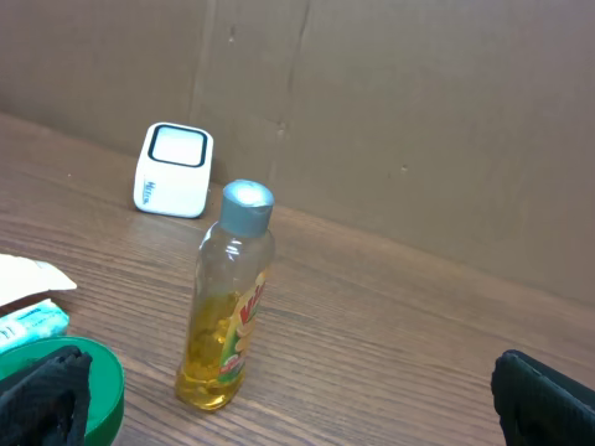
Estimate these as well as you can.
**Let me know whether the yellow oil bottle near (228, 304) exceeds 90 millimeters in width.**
no

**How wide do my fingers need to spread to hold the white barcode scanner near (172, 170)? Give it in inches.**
Just about 3.6 inches.

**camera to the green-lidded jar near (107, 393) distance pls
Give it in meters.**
I'd say 0.188 meters.

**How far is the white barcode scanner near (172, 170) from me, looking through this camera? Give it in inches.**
19.9 inches from the camera.

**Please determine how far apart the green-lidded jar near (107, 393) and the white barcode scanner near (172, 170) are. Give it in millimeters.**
They're about 357 millimeters apart.

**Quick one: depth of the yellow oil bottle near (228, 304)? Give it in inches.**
Approximately 9.7 inches.

